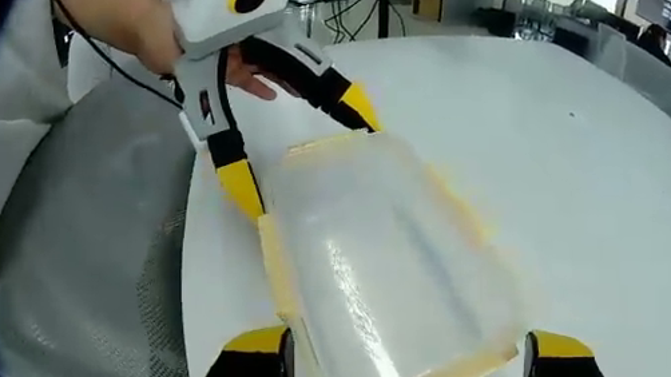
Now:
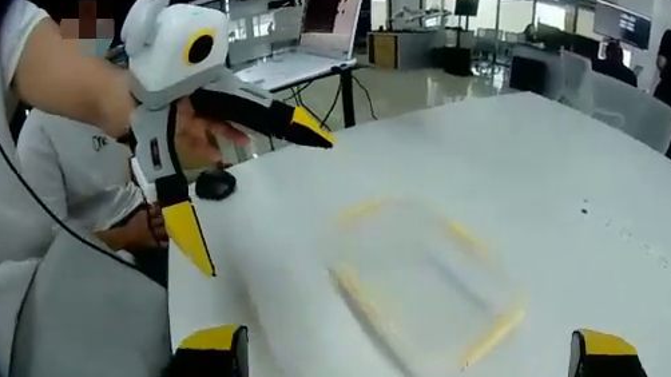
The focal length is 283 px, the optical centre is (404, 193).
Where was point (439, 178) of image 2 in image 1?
[447, 73]
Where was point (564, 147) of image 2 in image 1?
[570, 81]
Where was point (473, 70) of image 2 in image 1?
[516, 34]
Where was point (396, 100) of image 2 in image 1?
hidden
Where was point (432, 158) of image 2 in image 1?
[446, 62]
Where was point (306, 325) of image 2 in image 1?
[313, 136]
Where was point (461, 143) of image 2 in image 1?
[475, 59]
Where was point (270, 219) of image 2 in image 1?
hidden
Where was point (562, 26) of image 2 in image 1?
[611, 8]
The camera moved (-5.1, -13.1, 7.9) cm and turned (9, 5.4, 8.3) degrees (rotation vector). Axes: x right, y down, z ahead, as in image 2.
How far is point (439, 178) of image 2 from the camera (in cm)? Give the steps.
Same point in image 1: (447, 73)
Lens distortion: too large to triangulate
Depth by eye ≈ 46.0 cm
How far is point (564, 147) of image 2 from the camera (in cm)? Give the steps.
Same point in image 1: (570, 81)
Lens distortion: too large to triangulate
Depth by eye ≈ 57.2 cm
